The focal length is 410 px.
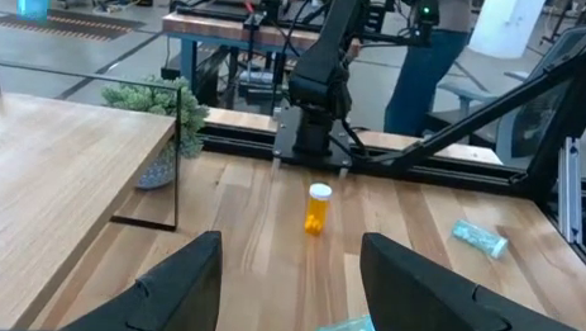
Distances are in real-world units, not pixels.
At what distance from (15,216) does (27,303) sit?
0.261ft

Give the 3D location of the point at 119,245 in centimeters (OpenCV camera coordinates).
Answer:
(-19.7, 9.0, 44.8)

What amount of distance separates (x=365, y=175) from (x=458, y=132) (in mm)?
153

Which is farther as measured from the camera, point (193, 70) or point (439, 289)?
point (193, 70)

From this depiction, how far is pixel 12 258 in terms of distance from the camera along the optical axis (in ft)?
0.720

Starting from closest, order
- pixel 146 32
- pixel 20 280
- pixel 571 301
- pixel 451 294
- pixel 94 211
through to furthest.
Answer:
pixel 451 294 < pixel 20 280 < pixel 94 211 < pixel 571 301 < pixel 146 32

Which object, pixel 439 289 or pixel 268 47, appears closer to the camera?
pixel 439 289

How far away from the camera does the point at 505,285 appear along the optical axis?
0.490 metres

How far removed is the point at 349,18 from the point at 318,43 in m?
0.054

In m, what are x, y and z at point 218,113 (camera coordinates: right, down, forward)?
(-0.147, -0.101, 0.795)

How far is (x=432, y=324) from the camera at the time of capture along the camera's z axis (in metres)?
0.074

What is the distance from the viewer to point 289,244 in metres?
0.497

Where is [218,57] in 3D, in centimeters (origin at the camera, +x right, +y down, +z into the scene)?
(-44.4, -63.3, 241.2)

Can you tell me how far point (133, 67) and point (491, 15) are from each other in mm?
3584

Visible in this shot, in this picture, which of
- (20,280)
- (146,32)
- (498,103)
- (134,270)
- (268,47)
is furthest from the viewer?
(146,32)

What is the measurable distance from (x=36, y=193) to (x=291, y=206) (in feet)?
1.142

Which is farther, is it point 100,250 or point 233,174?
point 233,174

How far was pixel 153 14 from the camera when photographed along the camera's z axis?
16.630 ft

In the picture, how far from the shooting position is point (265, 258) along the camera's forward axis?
467 millimetres

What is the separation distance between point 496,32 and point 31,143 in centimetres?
491.4

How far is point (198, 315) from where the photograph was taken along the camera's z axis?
74mm

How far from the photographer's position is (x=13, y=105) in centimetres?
39.0

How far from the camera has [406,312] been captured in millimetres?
83
